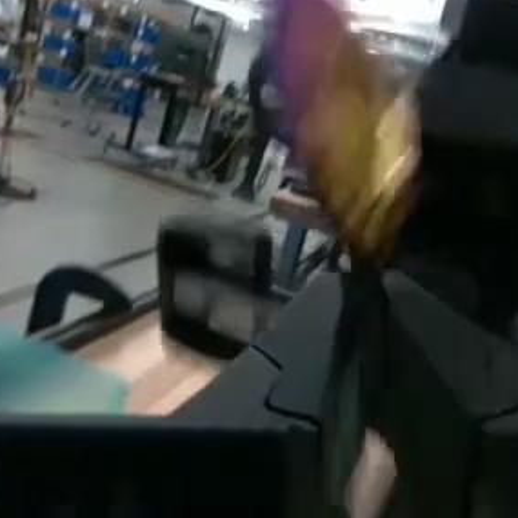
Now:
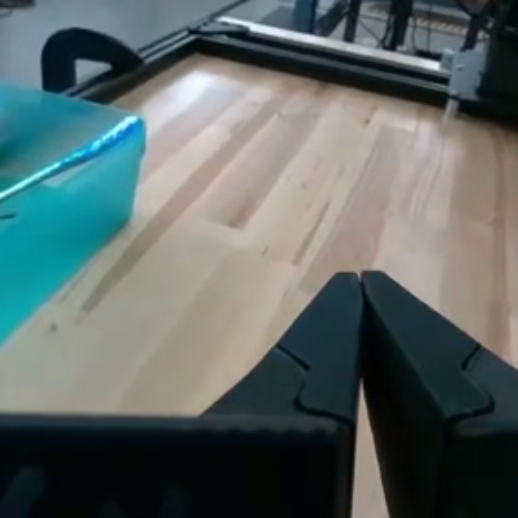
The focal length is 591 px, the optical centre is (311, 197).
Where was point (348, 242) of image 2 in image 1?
out of view
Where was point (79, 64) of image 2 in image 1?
[71, 299]
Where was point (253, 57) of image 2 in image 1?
hidden
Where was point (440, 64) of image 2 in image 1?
hidden
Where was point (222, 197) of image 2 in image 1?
hidden
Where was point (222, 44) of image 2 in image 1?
hidden
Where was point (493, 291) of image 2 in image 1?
out of view
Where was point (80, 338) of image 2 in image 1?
out of view
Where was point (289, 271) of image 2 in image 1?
out of view
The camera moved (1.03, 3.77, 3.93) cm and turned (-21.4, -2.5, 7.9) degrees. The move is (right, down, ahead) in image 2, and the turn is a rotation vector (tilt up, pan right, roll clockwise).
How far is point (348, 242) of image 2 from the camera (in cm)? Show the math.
In image 1: out of view, so can't triangulate
Estimated depth: about 40.3 cm
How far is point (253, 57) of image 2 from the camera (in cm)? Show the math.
In image 1: hidden, so can't triangulate
Estimated depth: about 70.5 cm
